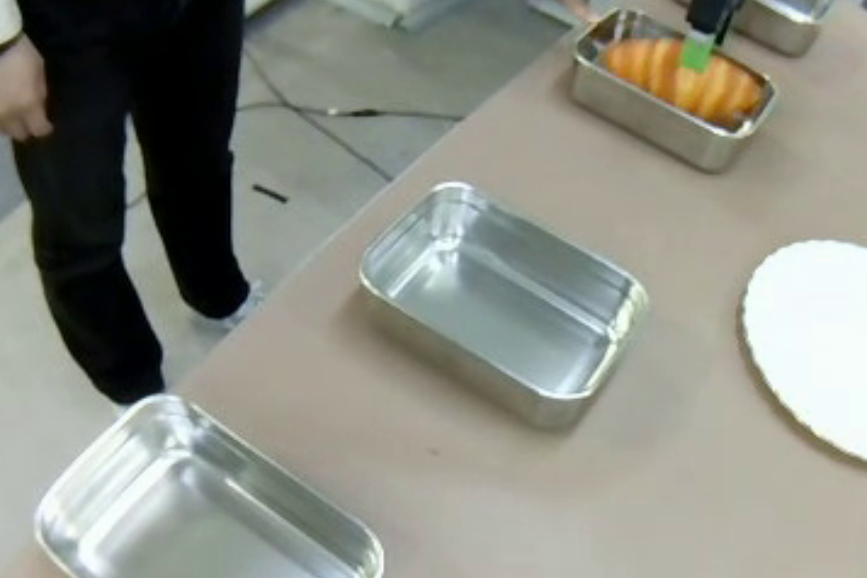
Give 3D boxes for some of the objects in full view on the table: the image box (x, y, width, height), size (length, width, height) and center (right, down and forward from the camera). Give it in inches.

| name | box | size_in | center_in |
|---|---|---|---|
| rectangular metal tray | [362, 182, 286, 245] | [7.2, 5.5, 2.1] | [1.7, 0.5, 24.5] |

